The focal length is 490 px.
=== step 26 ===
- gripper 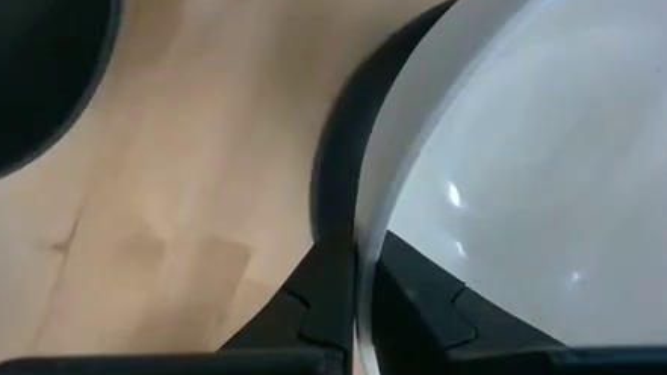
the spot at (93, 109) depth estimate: 9 in
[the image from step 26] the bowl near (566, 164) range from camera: 5 in
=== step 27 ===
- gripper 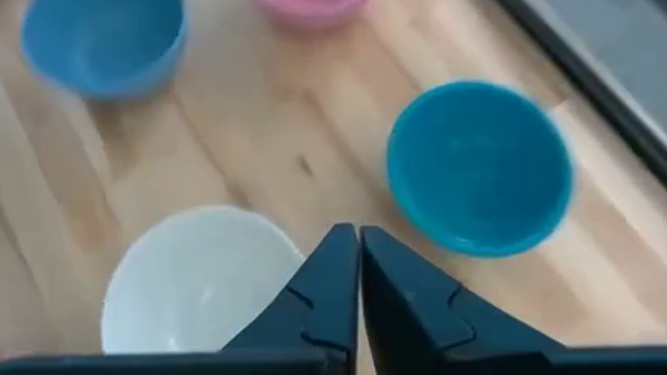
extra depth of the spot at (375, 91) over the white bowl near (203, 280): 4 in
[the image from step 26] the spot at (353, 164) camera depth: 10 in
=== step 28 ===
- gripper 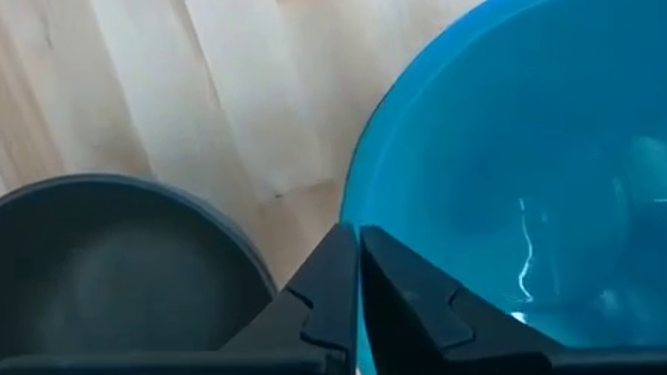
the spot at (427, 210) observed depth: 6 in
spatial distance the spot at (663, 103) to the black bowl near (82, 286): 10 in
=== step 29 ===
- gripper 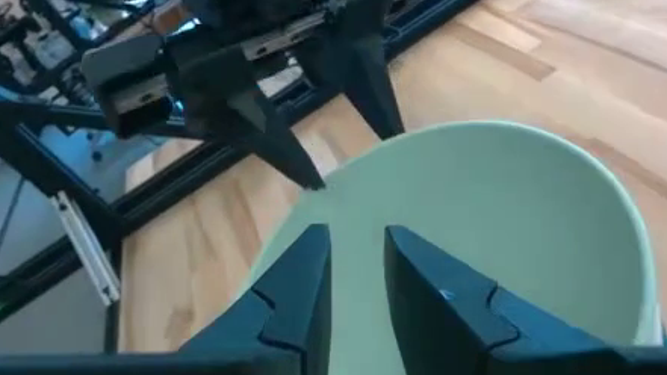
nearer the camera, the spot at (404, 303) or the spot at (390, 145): the spot at (404, 303)
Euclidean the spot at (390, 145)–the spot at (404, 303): 5 in
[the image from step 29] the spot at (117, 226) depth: 26 in
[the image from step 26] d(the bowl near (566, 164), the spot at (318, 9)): 5 in
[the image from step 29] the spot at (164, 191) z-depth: 27 in
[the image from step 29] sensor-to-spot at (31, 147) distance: 22 in
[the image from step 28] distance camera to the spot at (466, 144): 6 in
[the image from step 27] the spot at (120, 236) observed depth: 18 in
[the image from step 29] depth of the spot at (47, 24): 69 in
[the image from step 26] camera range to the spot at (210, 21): 8 in
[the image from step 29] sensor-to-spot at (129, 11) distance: 62 in
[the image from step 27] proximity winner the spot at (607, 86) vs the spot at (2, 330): the spot at (2, 330)
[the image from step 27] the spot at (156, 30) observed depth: 19 in
